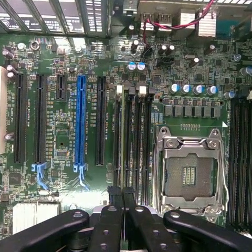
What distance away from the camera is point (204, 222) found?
0.098 metres

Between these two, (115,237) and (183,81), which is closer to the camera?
(115,237)

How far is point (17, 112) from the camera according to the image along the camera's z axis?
0.203 metres

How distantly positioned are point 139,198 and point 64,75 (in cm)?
14.8

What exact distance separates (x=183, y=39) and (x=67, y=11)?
12.2cm

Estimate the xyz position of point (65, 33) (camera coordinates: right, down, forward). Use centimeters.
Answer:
(-6.1, -9.4, 20.7)

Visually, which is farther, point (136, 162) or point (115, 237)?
point (136, 162)

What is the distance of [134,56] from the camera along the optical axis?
0.723 ft

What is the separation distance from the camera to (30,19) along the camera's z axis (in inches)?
7.18

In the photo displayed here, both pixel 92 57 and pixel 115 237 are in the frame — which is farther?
pixel 92 57

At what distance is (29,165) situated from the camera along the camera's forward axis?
8.19 inches

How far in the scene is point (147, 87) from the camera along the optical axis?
0.213m

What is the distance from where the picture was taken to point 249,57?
0.234 metres

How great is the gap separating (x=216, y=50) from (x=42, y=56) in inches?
7.36

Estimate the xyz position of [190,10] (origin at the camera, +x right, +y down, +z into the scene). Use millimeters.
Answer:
(60, -108, 197)

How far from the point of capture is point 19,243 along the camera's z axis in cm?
7.4

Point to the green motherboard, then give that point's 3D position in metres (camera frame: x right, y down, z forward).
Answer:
(61,63), at (-0.067, -0.065, 0.212)

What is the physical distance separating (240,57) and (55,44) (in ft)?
0.654
